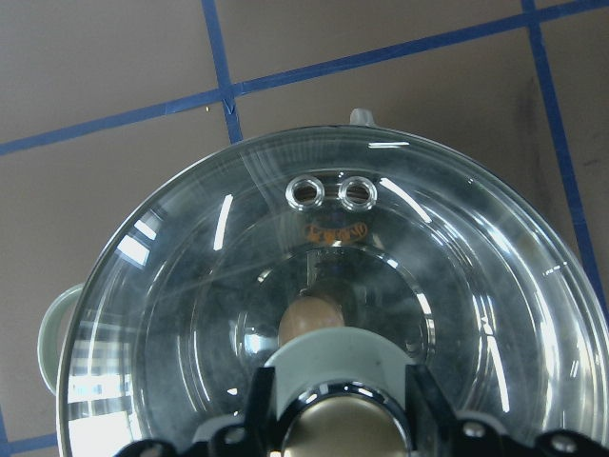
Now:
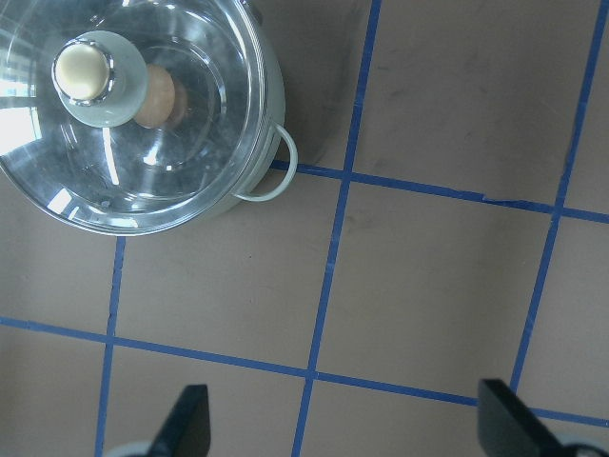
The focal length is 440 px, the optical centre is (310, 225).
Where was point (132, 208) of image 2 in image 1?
out of view
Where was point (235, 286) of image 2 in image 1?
out of view
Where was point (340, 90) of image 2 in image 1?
[548, 214]
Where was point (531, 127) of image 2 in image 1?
out of view
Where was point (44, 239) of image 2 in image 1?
out of view
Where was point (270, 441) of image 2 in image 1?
out of view
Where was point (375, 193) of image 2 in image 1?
out of view
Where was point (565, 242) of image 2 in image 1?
out of view
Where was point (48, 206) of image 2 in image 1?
out of view
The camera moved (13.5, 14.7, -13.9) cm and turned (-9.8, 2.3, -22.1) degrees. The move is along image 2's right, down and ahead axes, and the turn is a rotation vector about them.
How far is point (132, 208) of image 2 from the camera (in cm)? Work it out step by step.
Same point in image 1: out of view, so can't triangulate
Depth ≈ 39.5 cm
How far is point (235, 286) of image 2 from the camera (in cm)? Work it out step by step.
Same point in image 1: out of view, so can't triangulate
Depth ≈ 51.2 cm
